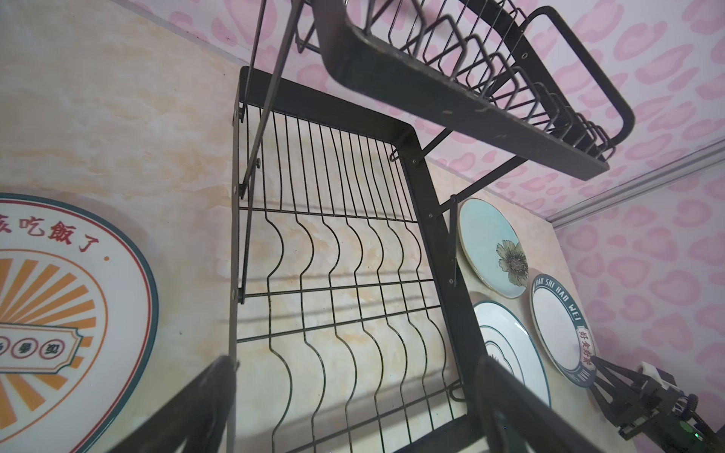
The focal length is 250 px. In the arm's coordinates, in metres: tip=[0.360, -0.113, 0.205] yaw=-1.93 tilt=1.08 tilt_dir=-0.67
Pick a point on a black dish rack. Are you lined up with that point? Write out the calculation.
Black dish rack: pixel (368, 167)
Where the gripper would land, going straight down: (253, 379)
Gap right in the image ≈ 0.132 m
Gap up in the image ≈ 0.296 m
Image right, in the arm's axes = (cos(yaw), sin(yaw)) = (cos(-1.93), sin(-1.93)) = (-0.352, -0.936)
Image up, in the arm's axes = (-sin(yaw), cos(yaw)) = (0.936, -0.352)
Move = gap right × image right + gap up × image up = 0.132 × (-0.352, -0.936) + 0.296 × (0.936, -0.352) = (0.231, -0.228) m
Goal = tip + move = (0.360, -0.113) + (0.231, -0.228) = (0.591, -0.341) m
Length of the move = √(0.231² + (-0.228)²) = 0.325 m
Lined up (within 0.02 m)? 0.325 ≥ 0.02, so no
